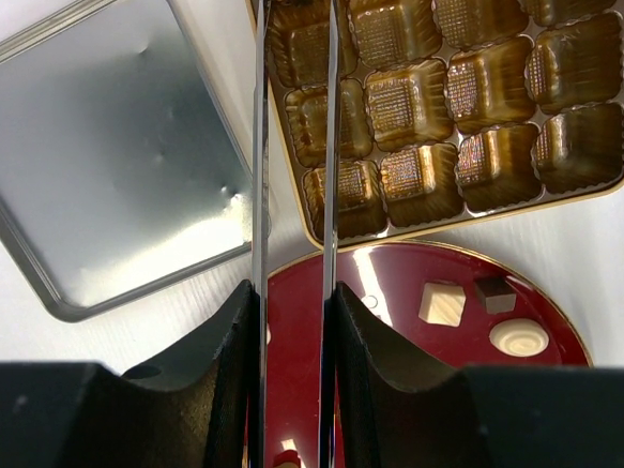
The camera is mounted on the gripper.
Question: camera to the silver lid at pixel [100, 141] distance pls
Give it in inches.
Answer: Around 11.2 in.

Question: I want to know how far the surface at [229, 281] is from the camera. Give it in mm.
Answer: Around 307 mm.

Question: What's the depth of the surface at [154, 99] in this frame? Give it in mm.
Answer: Around 275 mm.

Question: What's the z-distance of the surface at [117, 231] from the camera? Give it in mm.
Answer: Around 301 mm.

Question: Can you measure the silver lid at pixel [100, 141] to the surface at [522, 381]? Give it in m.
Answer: Around 0.308 m.

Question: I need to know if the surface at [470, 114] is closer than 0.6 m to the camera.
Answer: Yes.

